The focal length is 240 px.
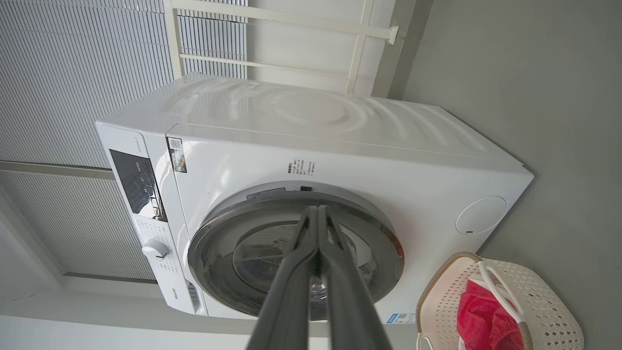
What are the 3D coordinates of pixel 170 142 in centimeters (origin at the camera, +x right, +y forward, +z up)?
(-23.5, 40.6, 8.8)

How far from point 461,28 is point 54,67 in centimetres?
170.9

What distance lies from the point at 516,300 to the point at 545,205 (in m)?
0.22

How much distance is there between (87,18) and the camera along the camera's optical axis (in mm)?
991

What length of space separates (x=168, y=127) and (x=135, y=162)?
95 millimetres

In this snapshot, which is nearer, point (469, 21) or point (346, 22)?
point (469, 21)

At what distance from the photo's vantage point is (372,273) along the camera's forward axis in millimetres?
556

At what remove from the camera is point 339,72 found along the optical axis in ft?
4.05

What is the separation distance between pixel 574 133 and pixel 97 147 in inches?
76.12

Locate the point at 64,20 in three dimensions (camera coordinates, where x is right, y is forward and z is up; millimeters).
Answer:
(-1061, 970, 761)

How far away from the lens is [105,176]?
1.41 m

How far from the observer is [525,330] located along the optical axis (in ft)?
1.05

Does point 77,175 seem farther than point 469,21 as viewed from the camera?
Yes

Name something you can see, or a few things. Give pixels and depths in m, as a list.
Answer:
- basket (548, 311): 0.349 m
- clothes (485, 316): 0.456 m
- door (213, 243): 0.490 m

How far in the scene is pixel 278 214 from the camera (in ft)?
1.47

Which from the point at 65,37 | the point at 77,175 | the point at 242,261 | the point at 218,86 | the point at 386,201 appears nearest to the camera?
the point at 386,201

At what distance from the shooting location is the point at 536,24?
47.6 centimetres

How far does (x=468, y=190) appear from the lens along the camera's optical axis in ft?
1.52
